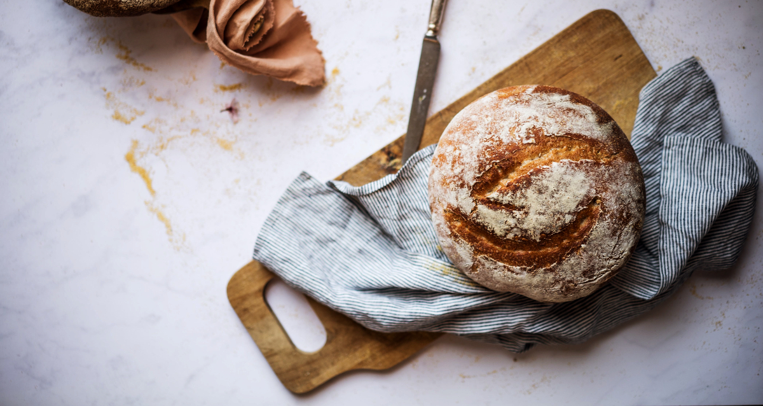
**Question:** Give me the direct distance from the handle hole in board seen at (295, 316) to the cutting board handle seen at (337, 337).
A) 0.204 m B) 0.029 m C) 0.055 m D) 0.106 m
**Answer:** C

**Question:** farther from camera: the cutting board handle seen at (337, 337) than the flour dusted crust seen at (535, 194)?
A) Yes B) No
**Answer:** A

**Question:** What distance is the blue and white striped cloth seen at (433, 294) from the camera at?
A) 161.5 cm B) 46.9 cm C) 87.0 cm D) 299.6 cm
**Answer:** B

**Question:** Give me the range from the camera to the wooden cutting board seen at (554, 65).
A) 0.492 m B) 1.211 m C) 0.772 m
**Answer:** A

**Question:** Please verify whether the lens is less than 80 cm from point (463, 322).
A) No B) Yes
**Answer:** B

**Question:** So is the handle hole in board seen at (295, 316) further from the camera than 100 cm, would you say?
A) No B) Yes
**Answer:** A

